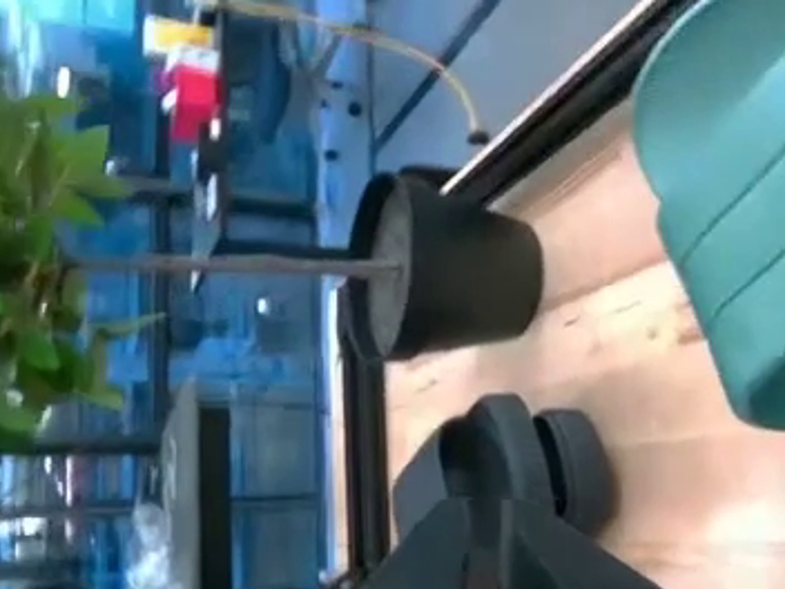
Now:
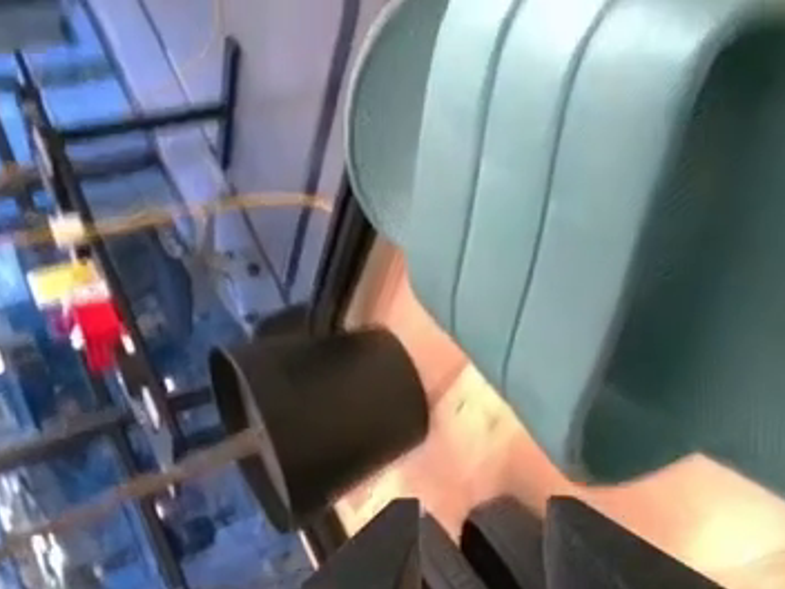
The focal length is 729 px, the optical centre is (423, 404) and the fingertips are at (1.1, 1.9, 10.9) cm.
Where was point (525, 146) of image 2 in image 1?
out of view
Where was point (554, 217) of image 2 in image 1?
out of view
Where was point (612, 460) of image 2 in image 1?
[768, 408]
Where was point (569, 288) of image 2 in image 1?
out of view
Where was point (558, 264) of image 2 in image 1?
out of view
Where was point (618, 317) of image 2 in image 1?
out of view
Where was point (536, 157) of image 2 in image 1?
out of view
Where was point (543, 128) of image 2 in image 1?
out of view
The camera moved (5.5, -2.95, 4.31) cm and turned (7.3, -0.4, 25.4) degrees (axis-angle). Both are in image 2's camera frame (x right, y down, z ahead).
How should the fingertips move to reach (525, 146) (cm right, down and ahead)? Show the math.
In image 1: out of view, so can't triangulate
Estimated depth ≈ 14.3 cm
Right of the camera = (x - centre x) · depth / focal length = (525 - 423) · 14.3 / 729 = 2.0 cm
Down from the camera = (y - centre y) · depth / focal length = (146 - 404) · 14.3 / 729 = -5.1 cm
Offset = (right, down, depth) - fingertips = (2.0, -5.1, 14.3) - (1.1, 1.9, 10.9) = (0.9, -7.0, 3.4) cm
Between the fingers? no
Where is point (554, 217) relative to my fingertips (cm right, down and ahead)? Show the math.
In image 1: out of view, so can't triangulate
Estimated depth ≈ 14.1 cm
Right of the camera = (x - centre x) · depth / focal length = (554 - 423) · 14.1 / 729 = 2.5 cm
Down from the camera = (y - centre y) · depth / focal length = (217 - 404) · 14.1 / 729 = -3.6 cm
Offset = (right, down, depth) - fingertips = (2.5, -3.6, 14.1) - (1.1, 1.9, 10.9) = (1.4, -5.5, 3.2) cm
Between the fingers? no
